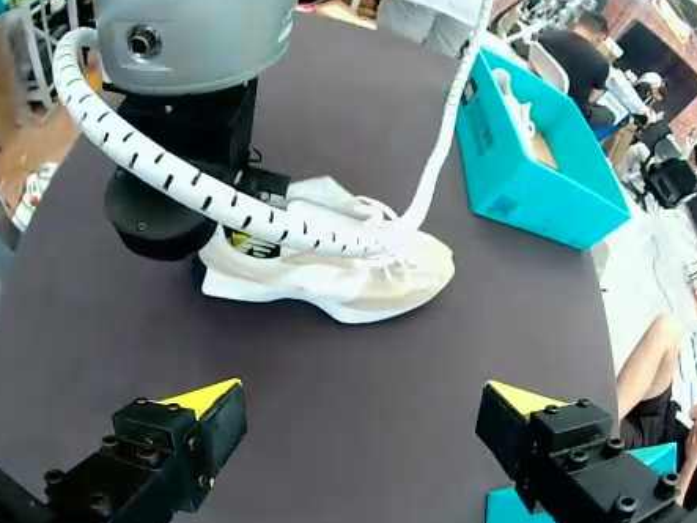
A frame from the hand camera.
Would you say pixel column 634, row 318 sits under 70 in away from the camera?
yes

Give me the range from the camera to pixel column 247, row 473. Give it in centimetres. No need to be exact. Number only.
26

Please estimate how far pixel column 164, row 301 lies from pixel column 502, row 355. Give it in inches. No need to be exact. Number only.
17

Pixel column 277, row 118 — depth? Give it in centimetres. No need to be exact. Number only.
48

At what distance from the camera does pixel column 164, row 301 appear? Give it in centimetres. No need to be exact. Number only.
32

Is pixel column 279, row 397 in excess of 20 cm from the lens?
yes

